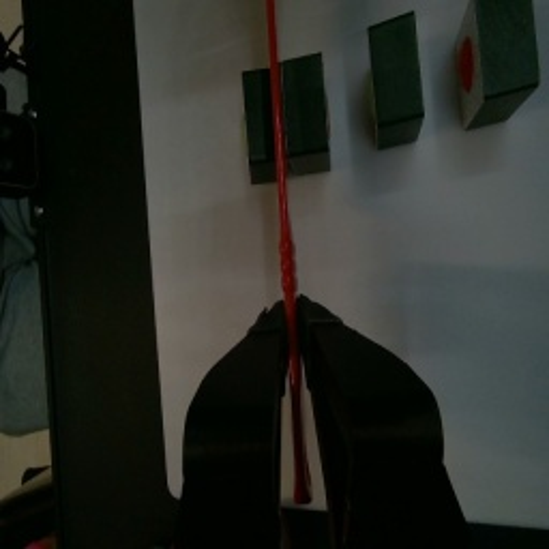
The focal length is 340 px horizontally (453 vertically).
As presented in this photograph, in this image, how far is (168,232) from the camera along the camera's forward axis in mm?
230

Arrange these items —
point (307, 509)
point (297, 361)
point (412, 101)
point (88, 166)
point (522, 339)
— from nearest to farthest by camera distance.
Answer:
point (297, 361), point (412, 101), point (522, 339), point (307, 509), point (88, 166)

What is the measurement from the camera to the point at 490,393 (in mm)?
173

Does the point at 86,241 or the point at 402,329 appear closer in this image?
the point at 402,329

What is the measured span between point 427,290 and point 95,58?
26.1cm

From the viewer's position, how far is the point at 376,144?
186 millimetres

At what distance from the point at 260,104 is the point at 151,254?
11.7 centimetres

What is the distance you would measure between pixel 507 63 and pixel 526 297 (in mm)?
86

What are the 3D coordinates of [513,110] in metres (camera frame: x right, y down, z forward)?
(0.110, -0.057, 0.155)

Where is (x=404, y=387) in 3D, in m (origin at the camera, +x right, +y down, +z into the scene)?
(0.029, 0.019, 0.077)

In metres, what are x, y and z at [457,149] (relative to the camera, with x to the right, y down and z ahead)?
(0.096, -0.050, 0.175)

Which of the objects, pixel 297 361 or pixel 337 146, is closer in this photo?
pixel 297 361

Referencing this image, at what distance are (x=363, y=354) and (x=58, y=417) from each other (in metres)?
0.274

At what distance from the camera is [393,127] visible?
0.153 meters

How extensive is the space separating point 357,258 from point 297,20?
113mm

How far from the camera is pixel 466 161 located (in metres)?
0.174

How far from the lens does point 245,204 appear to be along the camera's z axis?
21.2 centimetres

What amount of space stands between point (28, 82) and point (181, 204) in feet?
0.541

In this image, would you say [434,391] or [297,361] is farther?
[434,391]

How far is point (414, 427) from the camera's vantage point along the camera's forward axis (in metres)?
0.071

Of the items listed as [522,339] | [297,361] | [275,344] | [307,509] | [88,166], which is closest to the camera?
[275,344]

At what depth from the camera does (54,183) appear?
10.36 inches

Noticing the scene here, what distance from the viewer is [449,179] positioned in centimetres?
17.7
